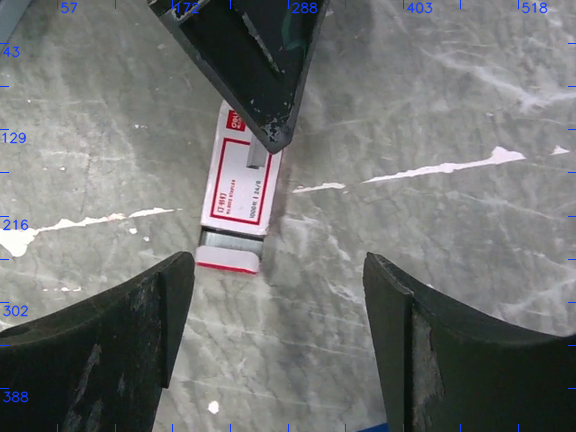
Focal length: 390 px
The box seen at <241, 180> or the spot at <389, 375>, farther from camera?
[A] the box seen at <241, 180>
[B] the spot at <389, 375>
[A]

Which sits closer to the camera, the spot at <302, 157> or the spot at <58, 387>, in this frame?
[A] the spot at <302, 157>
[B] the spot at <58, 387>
[B]

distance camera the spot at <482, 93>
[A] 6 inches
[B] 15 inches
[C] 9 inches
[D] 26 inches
[C]

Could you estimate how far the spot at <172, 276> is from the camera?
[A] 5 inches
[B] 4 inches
[A]

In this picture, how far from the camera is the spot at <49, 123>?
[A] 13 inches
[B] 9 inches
[B]

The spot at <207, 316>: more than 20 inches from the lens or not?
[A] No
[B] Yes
[A]

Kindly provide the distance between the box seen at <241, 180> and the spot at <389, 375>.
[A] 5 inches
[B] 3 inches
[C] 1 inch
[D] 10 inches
[A]

